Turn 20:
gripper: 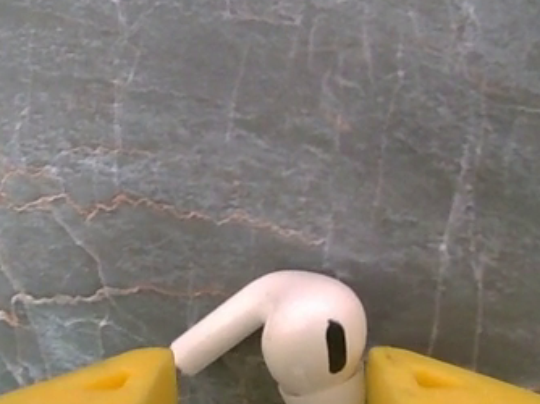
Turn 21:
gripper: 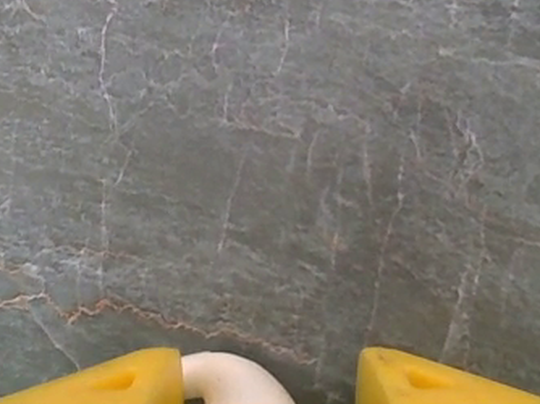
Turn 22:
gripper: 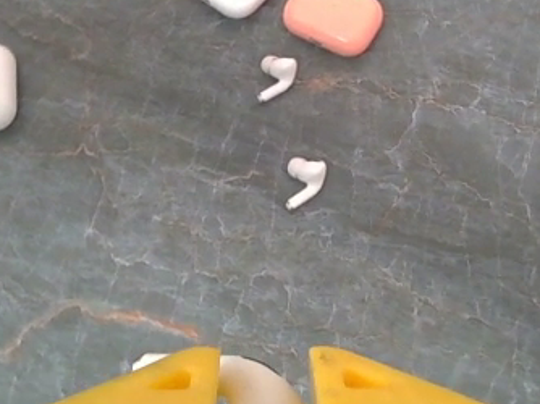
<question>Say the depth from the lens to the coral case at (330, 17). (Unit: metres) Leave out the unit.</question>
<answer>0.385</answer>
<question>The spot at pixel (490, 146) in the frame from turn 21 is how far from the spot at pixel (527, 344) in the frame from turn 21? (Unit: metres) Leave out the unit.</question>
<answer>0.029</answer>
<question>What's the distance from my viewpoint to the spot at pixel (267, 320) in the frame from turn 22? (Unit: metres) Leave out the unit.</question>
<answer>0.346</answer>
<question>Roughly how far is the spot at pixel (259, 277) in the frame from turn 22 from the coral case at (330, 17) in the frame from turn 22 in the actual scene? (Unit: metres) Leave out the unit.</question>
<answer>0.165</answer>
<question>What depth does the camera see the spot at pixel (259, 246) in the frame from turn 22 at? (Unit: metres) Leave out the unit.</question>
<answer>0.359</answer>
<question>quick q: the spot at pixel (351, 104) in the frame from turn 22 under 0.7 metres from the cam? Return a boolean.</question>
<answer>true</answer>
